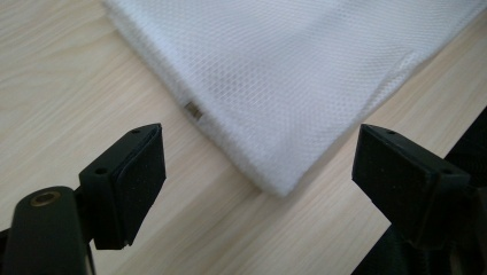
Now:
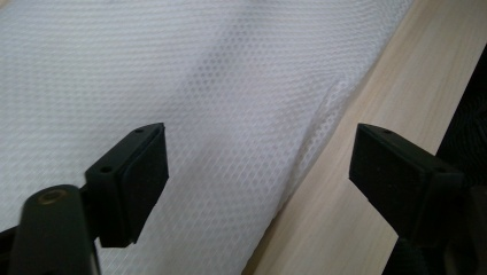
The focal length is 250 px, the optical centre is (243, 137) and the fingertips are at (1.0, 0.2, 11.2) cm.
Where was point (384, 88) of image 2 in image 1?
[442, 69]
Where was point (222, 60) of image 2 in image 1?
[327, 22]
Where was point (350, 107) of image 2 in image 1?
[414, 75]
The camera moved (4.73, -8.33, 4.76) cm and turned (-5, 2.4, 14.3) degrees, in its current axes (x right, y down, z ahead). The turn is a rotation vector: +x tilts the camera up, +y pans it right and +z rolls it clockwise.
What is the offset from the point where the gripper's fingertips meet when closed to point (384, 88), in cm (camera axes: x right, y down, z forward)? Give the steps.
In image 1: (442, 69)
Lens distortion: small
Corrected for the turn = (442, 69) rotated by (5, -2.4, -14.3) degrees = (407, 1)
Shift in y = 1 - 88 = -87 px
Pixels from centre = 1 - 137 = -136 px
Depth = (focal length · move down - pixels from centre · move ahead) / shift = (250 · (-8.33) - (-136) · 4.76) / (-87) = (-2082.5 - (-647.36)) / (-87) = -1435.14 / (-87) = 16.5 cm
Right of the camera = (x - centre x) · depth / focal length = (384 - 243) · 16.5 / 250 = 9.3 cm
Down from the camera = (y - centre y) · depth / focal length = (88 - 137) · 16.5 / 250 = -3.2 cm
From the fingertips = (right, down, depth) - fingertips = (9.3, -3.2, 16.5) - (1.0, 0.2, 11.2) = (8.3, -3.4, 5.3) cm
Would closing now pinch that exact spot? no
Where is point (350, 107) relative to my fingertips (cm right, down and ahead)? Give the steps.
In image 1: (414, 75)
Lens distortion: small
Corrected for the turn = (414, 75) rotated by (5, -2.4, -14.3) degrees = (381, 14)
Shift in y = 14 - 107 = -93 px
Pixels from centre = 14 - 137 = -123 px
Depth = (focal length · move down - pixels from centre · move ahead) / shift = (250 · (-8.33) - (-123) · 4.76) / (-93) = (-2082.5 - (-585.48)) / (-93) = -1497.02 / (-93) = 16.1 cm
Right of the camera = (x - centre x) · depth / focal length = (350 - 243) · 16.1 / 250 = 6.9 cm
Down from the camera = (y - centre y) · depth / focal length = (107 - 137) · 16.1 / 250 = -1.9 cm
From the fingertips = (right, down, depth) - fingertips = (6.9, -1.9, 16.1) - (1.0, 0.2, 11.2) = (5.9, -2.1, 4.9) cm
Would closing now pinch that exact spot? no
